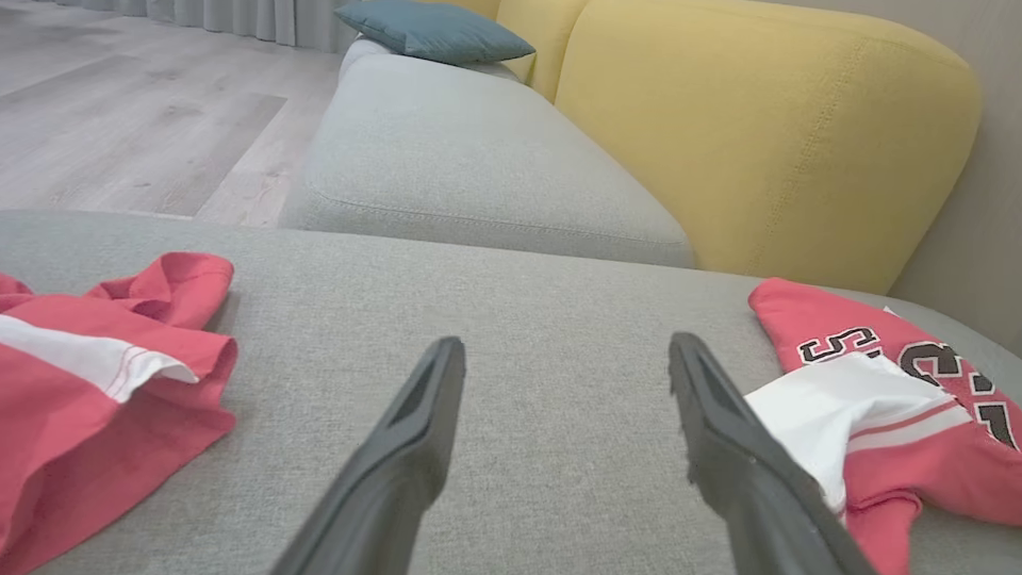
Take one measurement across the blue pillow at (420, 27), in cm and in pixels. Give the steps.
Physical size ~ 65.6 cm
Endpoints: (335, 11), (534, 50)
Size in the image = sqrt((534 - 335)**2 + (50 - 11)**2) = 203 px
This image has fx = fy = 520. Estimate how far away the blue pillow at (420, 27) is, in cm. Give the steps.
Depth = focal length * physical size / size in the image = 520 * 65.6 / 203 = 168.0 cm
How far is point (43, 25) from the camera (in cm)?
225.0
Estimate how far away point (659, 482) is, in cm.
26.6
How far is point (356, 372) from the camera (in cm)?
28.3
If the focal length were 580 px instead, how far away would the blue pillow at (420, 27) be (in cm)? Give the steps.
Depth = focal length * physical size / size in the image = 580 * 65.6 / 203 = 187.4 cm
